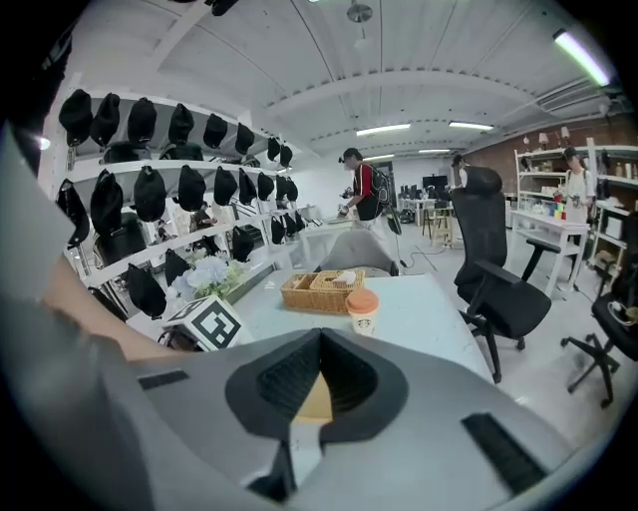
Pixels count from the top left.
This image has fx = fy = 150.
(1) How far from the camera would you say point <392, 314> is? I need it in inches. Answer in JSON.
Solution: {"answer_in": 16.6}
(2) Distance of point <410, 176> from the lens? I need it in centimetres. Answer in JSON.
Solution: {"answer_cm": 485.1}
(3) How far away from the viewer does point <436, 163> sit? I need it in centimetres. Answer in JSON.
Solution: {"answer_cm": 439.0}
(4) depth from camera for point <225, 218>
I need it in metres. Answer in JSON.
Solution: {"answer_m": 3.638}
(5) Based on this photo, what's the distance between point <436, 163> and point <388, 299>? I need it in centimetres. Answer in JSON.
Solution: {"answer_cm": 675.6}
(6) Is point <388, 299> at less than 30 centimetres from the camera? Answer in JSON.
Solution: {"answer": false}
